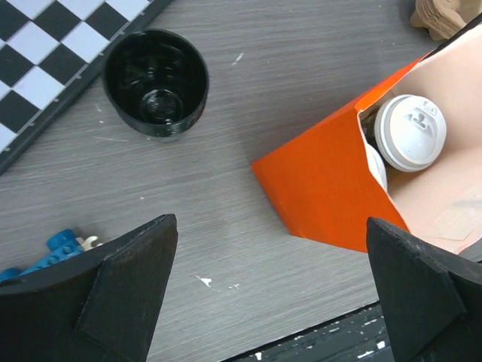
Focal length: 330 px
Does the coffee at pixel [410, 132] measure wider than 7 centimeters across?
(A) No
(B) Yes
B

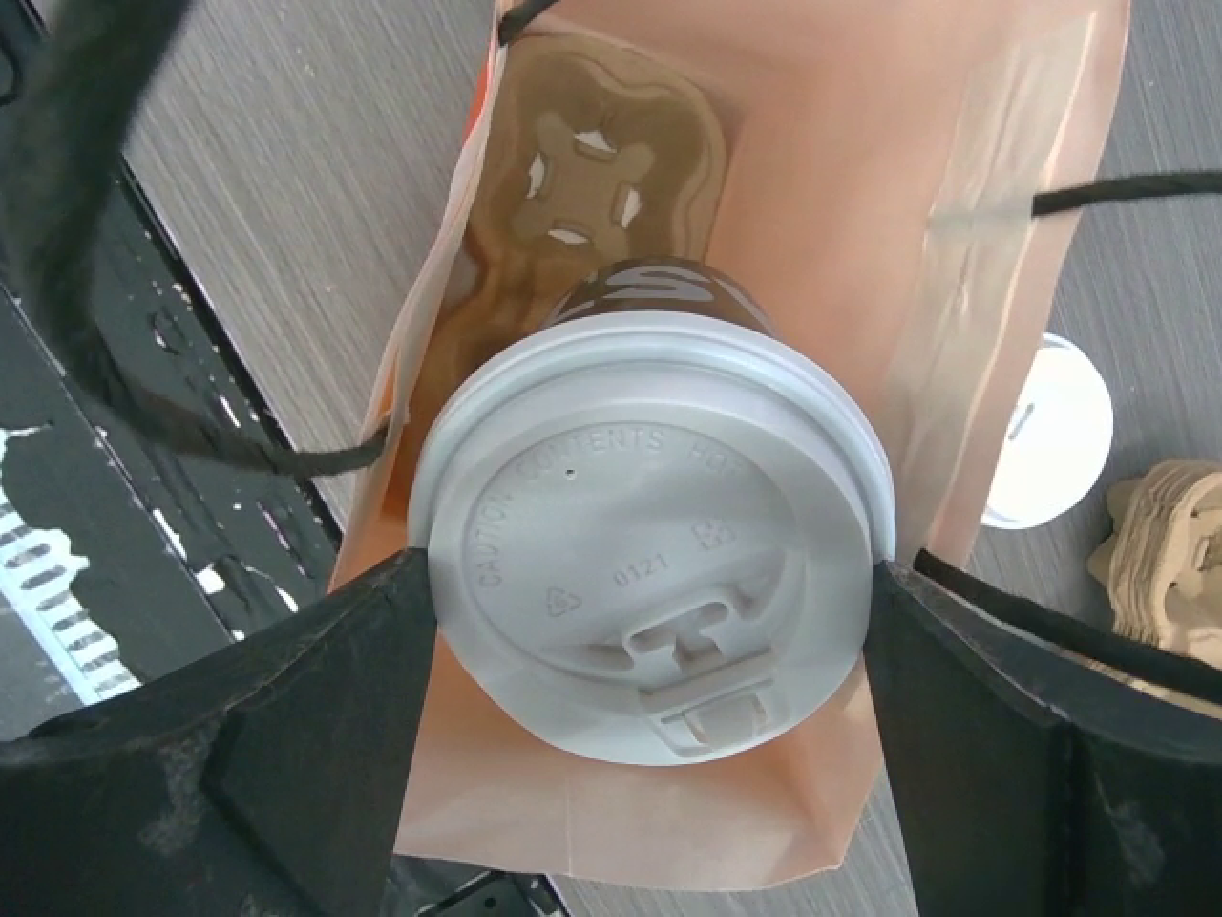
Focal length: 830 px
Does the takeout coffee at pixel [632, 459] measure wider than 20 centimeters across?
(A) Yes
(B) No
B

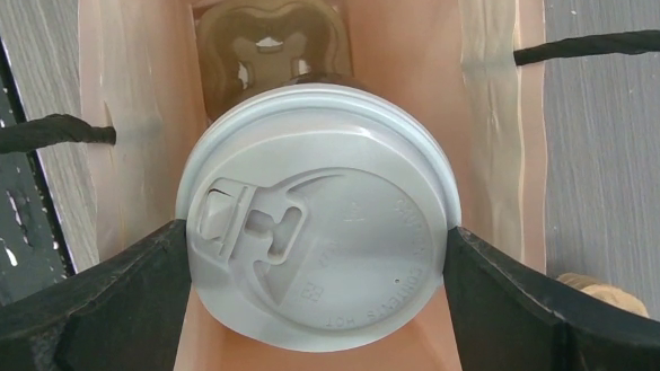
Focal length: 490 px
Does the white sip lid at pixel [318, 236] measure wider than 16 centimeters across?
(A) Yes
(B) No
B

